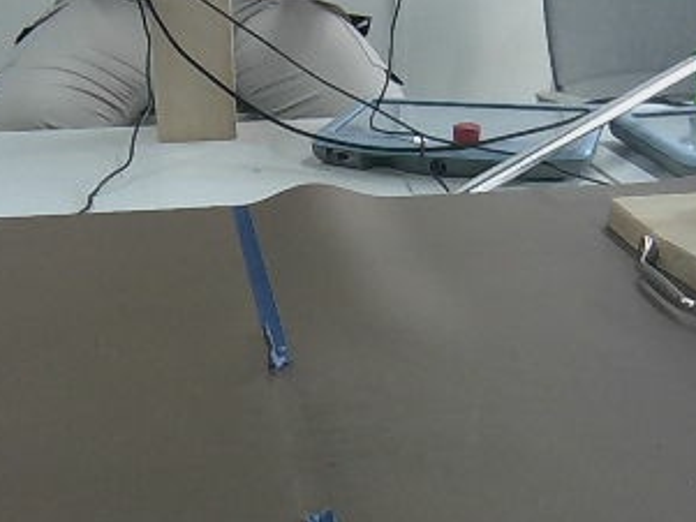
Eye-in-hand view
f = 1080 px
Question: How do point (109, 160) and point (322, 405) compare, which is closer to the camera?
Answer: point (322, 405)

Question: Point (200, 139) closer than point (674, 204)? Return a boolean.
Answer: false

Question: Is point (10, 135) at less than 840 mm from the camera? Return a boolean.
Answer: false

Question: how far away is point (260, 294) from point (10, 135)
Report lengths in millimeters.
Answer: 871

